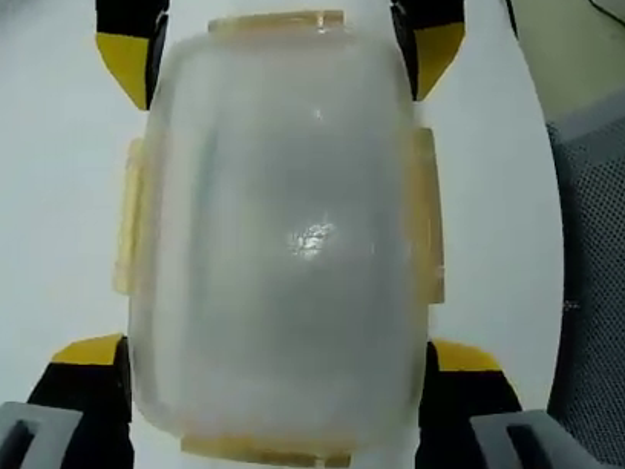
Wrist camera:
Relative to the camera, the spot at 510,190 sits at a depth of 18.1 cm.
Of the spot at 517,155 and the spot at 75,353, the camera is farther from the spot at 517,155.
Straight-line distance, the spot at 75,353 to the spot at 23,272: 18.7 cm.
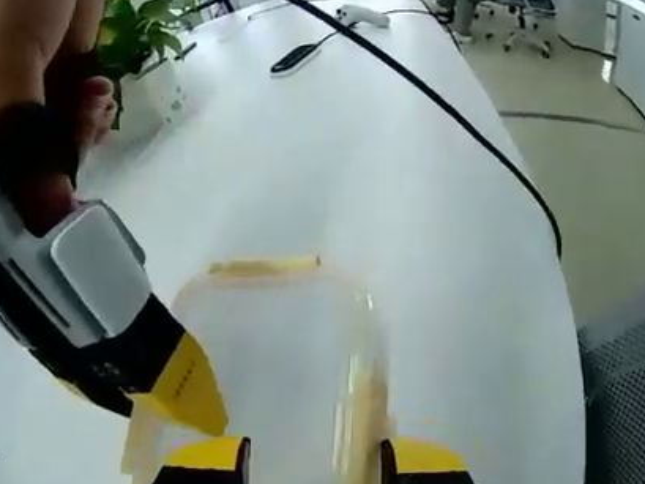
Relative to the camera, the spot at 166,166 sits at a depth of 42.8 cm.
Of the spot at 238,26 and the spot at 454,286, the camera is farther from the spot at 238,26.
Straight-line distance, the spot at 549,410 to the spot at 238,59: 79.9 cm.
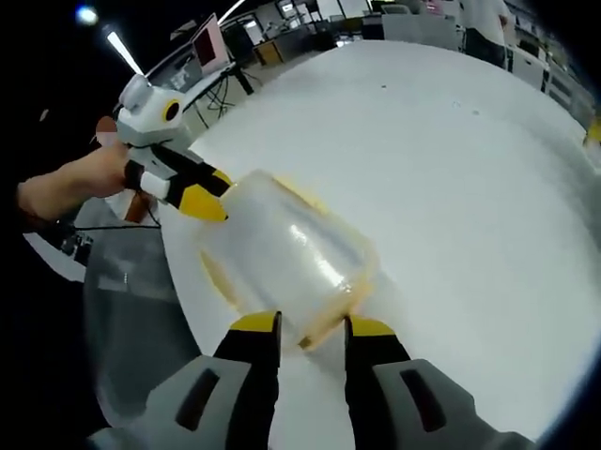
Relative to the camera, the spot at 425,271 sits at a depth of 17.1 cm.
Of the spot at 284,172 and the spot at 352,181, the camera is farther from the spot at 284,172.
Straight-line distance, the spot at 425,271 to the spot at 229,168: 38.7 cm.
